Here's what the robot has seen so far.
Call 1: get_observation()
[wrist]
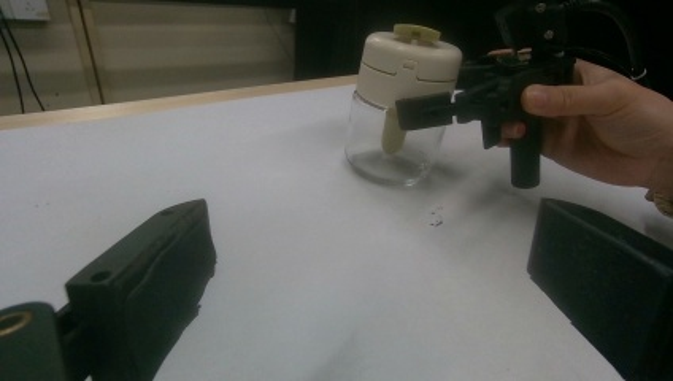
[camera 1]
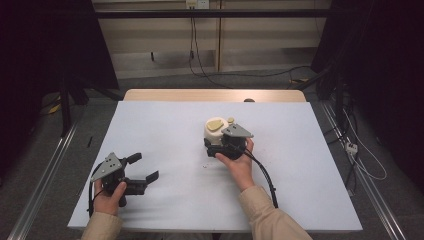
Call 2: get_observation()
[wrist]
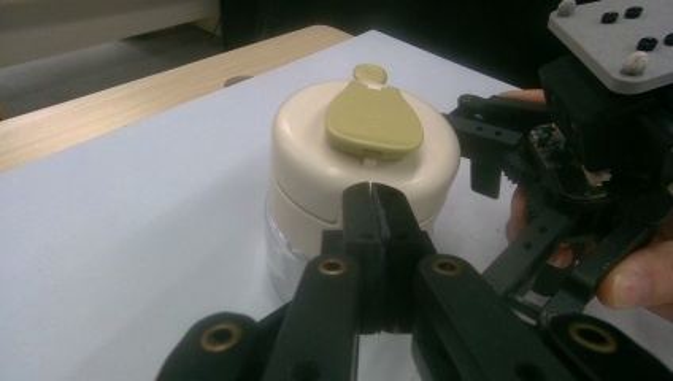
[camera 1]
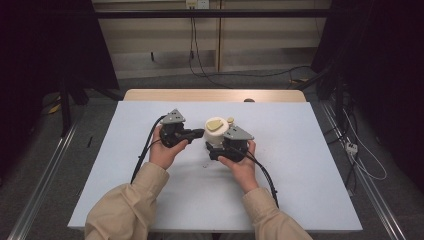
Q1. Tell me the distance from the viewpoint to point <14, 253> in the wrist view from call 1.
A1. The camera is 0.192 metres from point <14, 253> in the wrist view from call 1.

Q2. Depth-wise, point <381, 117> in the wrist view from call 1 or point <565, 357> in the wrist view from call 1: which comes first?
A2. Point <565, 357> in the wrist view from call 1 is closer to the camera.

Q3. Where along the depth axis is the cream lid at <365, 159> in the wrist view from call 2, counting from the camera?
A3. About 0.099 metres from the camera.

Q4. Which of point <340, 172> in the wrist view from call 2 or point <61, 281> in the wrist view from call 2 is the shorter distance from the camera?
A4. Point <340, 172> in the wrist view from call 2 is closer.

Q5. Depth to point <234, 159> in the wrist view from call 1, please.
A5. I'd estimate 0.311 metres.

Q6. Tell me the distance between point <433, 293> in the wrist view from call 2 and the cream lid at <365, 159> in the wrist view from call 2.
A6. It comes to 0.046 metres.

